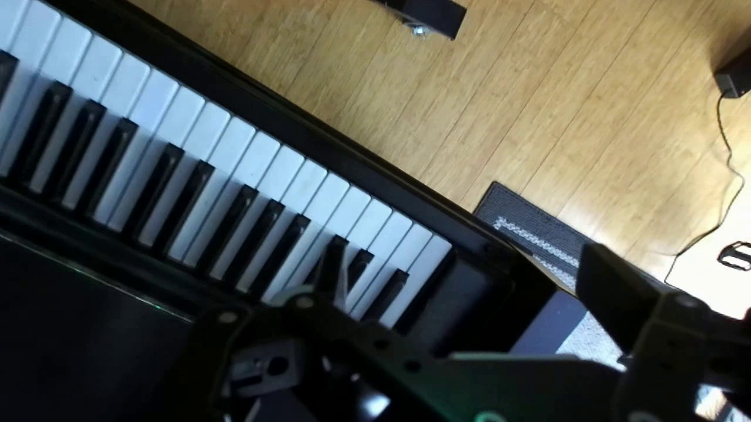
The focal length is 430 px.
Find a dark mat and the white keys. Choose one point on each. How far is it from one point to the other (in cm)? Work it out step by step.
Dark mat: at (534, 228), depth ≈ 123.5 cm
White keys: at (258, 159), depth ≈ 37.8 cm
Gap in the image plane ≈ 56.3 cm
Depth gap = 123.5 − 37.8 = 85.7 cm
Total distance = √(gap in the image plane² + depth gap²) = √(56.3² + 85.7²) = 102.5 cm
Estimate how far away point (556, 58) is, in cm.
115.2
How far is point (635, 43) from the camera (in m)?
1.159
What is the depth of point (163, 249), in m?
0.387
